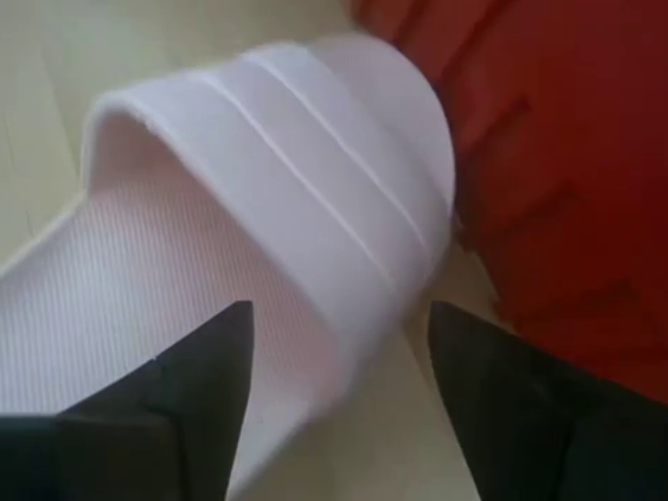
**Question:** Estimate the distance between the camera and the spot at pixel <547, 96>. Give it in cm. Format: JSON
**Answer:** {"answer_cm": 14.1}

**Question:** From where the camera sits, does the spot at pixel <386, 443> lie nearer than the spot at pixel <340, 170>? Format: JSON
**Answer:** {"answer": false}

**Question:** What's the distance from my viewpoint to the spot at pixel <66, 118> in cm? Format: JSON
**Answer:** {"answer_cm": 16.3}

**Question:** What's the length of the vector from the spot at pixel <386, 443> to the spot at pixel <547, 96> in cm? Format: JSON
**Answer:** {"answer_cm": 12.5}

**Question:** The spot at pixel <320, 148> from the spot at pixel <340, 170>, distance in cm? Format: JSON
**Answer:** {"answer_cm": 0.8}

